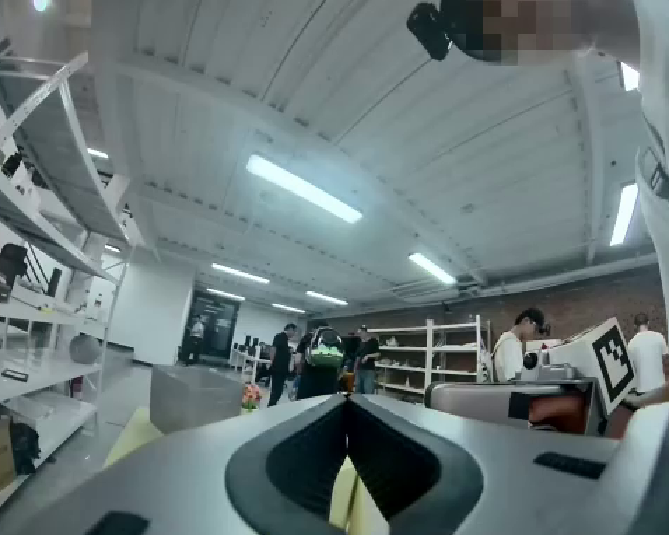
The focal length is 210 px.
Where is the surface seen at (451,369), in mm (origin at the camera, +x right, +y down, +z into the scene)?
(2485, 2134, 3813)

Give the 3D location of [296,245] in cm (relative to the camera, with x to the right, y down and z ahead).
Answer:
(-70.4, -40.1, 386.6)

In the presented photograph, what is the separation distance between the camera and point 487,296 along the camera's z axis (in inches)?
150.36

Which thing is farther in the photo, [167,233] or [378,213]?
[167,233]

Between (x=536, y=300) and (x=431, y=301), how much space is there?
2.395 meters

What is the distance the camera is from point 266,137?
76.92 inches

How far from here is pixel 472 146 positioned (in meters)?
1.613

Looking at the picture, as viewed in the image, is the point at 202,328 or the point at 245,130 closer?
the point at 245,130

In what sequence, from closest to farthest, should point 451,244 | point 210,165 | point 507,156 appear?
1. point 507,156
2. point 210,165
3. point 451,244

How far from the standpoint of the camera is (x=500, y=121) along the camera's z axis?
1308 mm

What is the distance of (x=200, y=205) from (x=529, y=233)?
4965 mm

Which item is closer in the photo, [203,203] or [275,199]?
[275,199]

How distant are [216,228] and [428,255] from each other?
393.9 cm

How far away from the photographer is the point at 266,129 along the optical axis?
1.623 meters

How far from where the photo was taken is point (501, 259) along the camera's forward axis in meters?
3.172

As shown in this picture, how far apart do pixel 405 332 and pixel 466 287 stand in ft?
6.326

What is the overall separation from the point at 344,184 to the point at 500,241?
8.194 ft

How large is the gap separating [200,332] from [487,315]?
749.0 centimetres

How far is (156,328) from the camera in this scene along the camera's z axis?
473.9 centimetres

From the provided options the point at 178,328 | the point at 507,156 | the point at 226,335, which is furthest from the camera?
the point at 226,335

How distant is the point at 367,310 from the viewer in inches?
244.52

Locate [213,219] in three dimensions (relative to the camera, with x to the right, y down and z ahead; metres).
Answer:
(-1.907, -0.787, 3.121)

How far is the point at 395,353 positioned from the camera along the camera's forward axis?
5.011m
